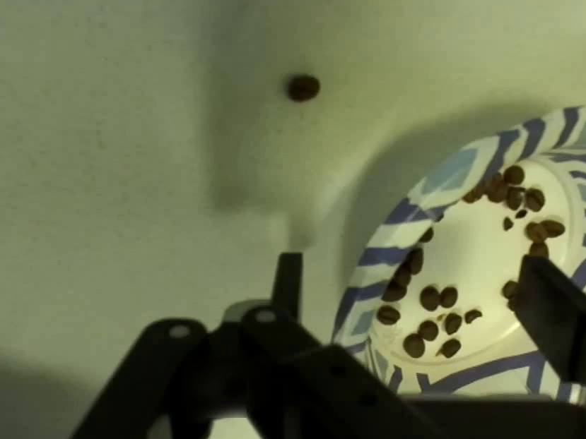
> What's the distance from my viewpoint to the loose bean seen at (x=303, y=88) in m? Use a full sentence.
Along the camera's viewing axis, the loose bean seen at (x=303, y=88) is 0.153m out.
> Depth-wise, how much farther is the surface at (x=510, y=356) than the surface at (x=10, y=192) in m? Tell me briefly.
Depth-wise, the surface at (x=510, y=356) exceeds the surface at (x=10, y=192) by 0.090m.
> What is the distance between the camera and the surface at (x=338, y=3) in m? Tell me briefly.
The depth of the surface at (x=338, y=3) is 0.148m.
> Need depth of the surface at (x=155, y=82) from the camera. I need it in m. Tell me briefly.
The camera is separated from the surface at (x=155, y=82) by 0.141m.
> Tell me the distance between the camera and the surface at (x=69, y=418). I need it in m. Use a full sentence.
The range from the camera to the surface at (x=69, y=418) is 0.180m.
